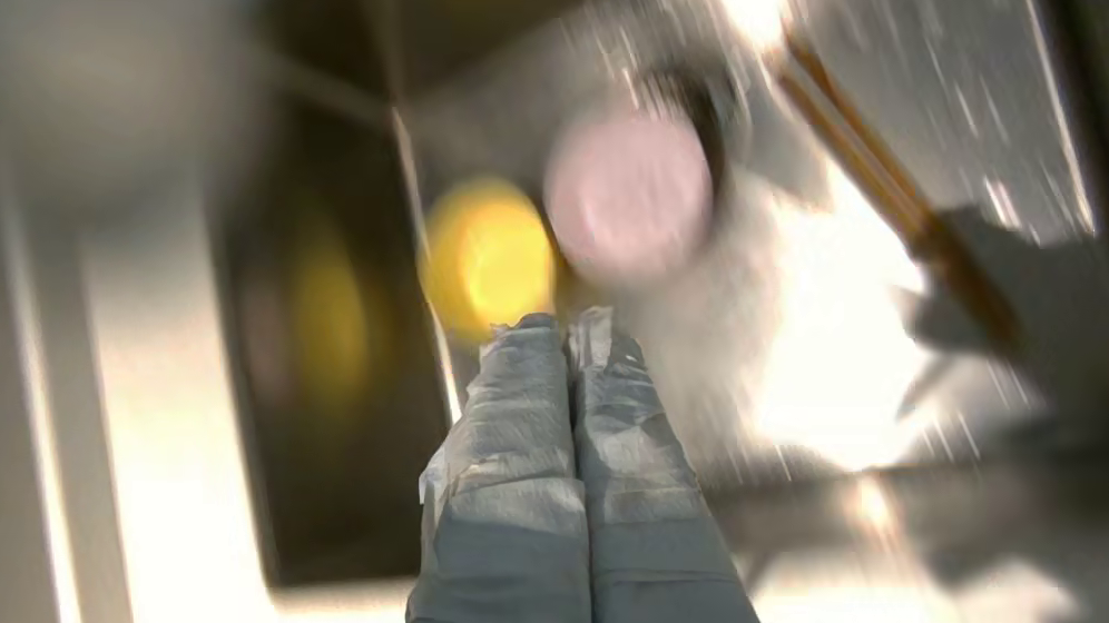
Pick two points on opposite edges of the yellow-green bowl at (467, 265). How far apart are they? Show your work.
Physical size: about 11.5 cm
Edge pixels: (423, 286), (545, 229)
Apparent size = sqrt((545 - 423)^2 + (286 - 229)^2) = 135 px
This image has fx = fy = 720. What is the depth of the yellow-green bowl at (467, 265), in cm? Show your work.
Depth = focal length * physical size / apparent size = 720 * 11.5 / 135 = 61.3 cm
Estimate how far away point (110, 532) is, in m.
0.56
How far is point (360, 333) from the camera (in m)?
0.59
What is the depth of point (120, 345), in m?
0.56
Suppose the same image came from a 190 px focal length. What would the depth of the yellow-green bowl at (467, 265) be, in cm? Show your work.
Depth = focal length * physical size / apparent size = 190 * 11.5 / 135 = 16.2 cm
